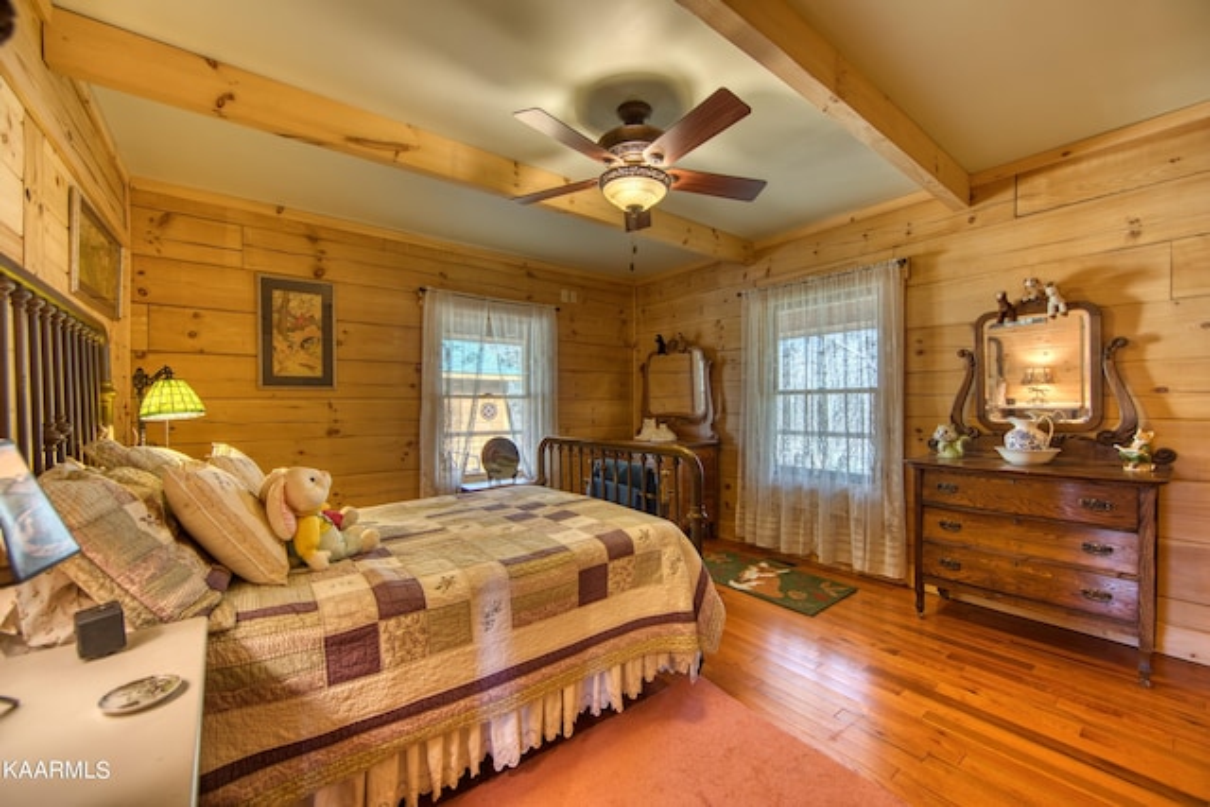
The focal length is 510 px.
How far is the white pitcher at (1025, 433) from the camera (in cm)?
248.4
